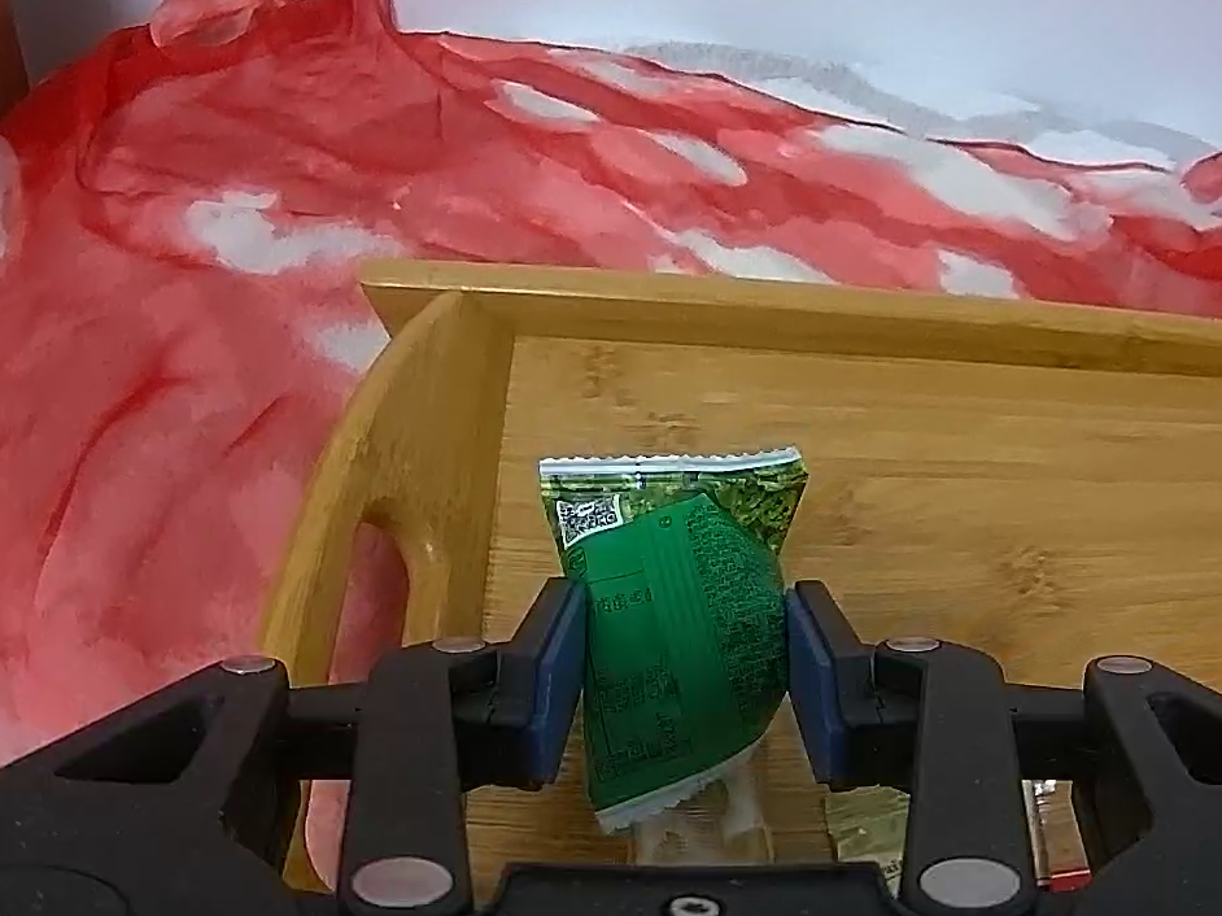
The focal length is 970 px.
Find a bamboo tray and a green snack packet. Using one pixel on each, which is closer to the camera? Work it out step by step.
Bamboo tray: pixel (1047, 489), depth ≈ 24.5 cm
Green snack packet: pixel (672, 548), depth ≈ 14.9 cm
Comparison: 14.9 < 24.5
Answer: green snack packet
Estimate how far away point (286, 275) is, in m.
0.284
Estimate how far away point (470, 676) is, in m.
0.098
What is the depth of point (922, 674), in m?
0.098
